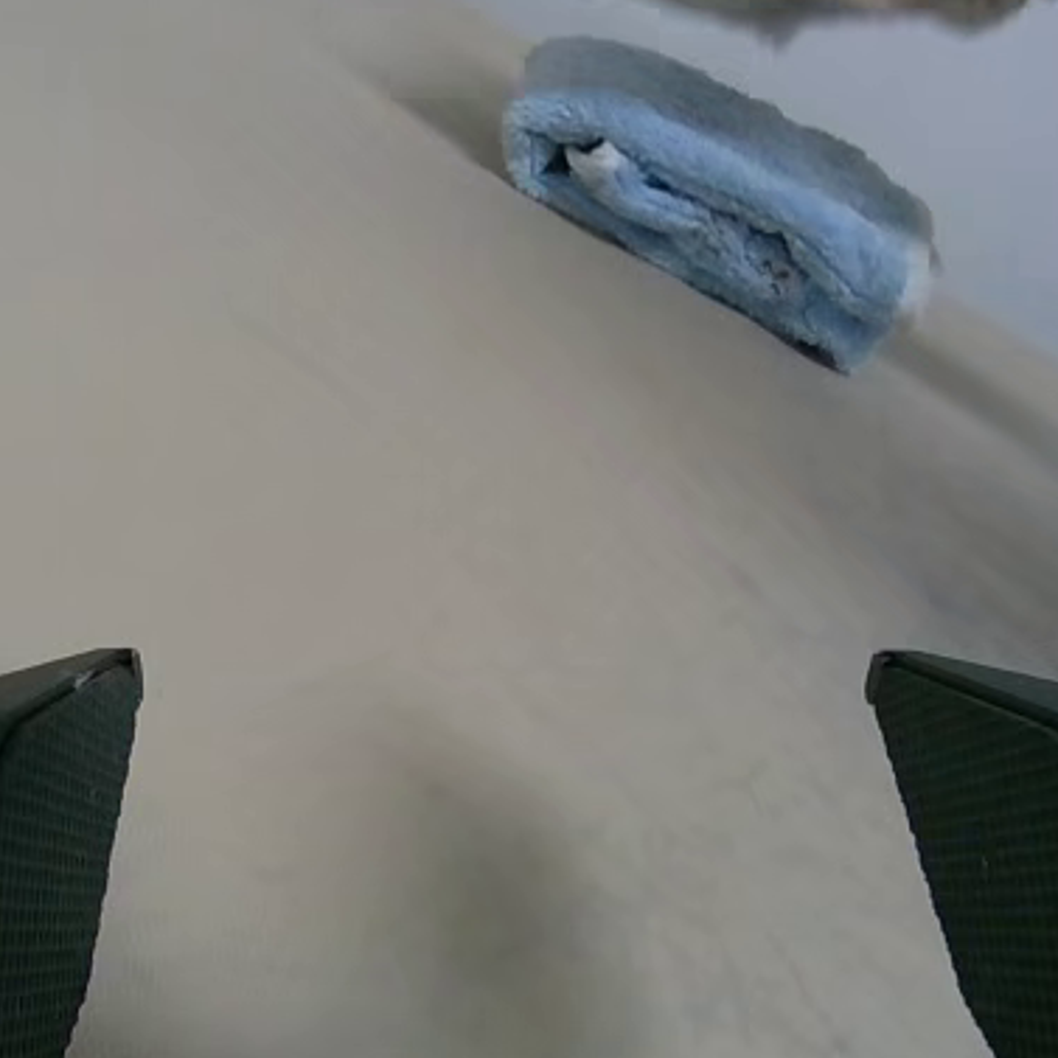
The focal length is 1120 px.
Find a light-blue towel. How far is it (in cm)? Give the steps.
Position in the image: (742, 200)
Opposite edges: (525, 78), (916, 298)
Apparent size = √((916 − 525)² + (298 − 78)²) = 449 px
Real size ≈ 15.5 cm
Depth = focal length × real size ÷ apparent size = 1120 × 15.5 ÷ 449 = 38.7 cm
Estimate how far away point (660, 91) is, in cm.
38.0
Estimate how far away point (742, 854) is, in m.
0.159
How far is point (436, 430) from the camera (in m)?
0.216
